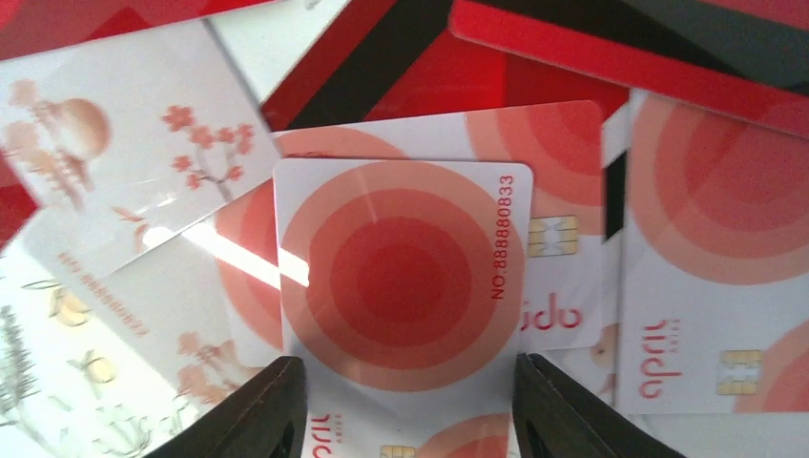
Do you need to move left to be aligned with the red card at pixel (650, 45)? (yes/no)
no
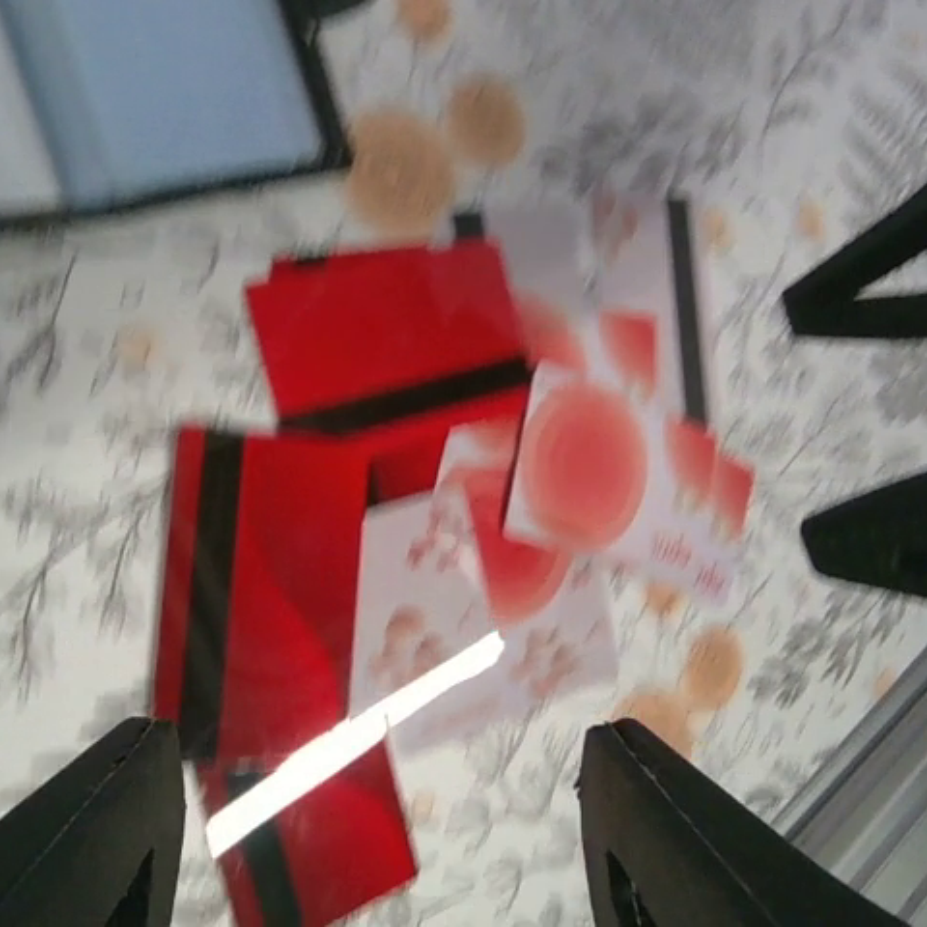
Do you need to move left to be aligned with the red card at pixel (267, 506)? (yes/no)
yes
